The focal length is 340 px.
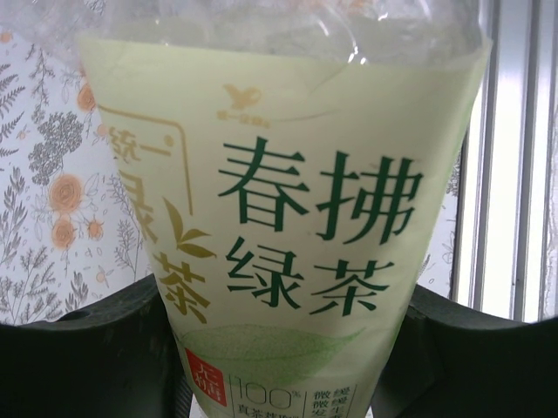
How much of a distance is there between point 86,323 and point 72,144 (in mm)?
357

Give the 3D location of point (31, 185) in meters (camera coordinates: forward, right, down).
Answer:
(0.367, -0.265, -0.026)

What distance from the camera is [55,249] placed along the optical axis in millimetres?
353

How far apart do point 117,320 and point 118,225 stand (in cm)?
29.9

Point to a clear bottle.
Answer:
(296, 218)

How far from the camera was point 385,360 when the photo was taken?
3.24 inches

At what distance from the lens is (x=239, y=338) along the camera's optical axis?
0.067 m

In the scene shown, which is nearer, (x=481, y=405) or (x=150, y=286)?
(x=481, y=405)

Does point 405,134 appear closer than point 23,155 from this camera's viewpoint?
Yes

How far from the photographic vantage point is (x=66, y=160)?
36.1cm

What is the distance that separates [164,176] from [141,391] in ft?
0.179

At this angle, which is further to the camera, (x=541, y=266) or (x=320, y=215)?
(x=541, y=266)

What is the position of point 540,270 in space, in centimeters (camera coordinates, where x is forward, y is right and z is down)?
(26.3, 20.6, 4.7)

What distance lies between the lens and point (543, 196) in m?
0.268

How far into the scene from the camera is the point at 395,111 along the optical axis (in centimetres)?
4.3

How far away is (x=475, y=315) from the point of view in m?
0.073

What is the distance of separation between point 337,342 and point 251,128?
0.045 meters

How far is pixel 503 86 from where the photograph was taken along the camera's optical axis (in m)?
0.282
